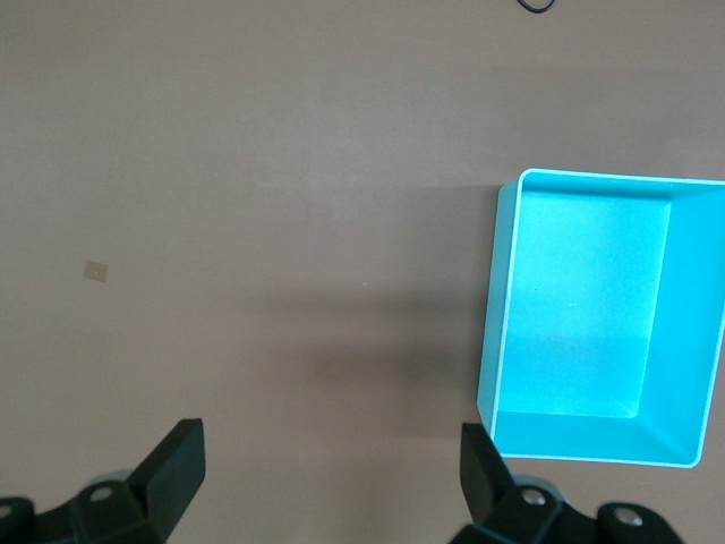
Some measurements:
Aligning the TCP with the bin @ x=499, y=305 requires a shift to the right.
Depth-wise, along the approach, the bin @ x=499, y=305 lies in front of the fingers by 33.0 cm.
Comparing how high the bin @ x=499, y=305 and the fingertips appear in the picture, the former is higher.
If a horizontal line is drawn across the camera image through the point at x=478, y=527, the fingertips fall above it.
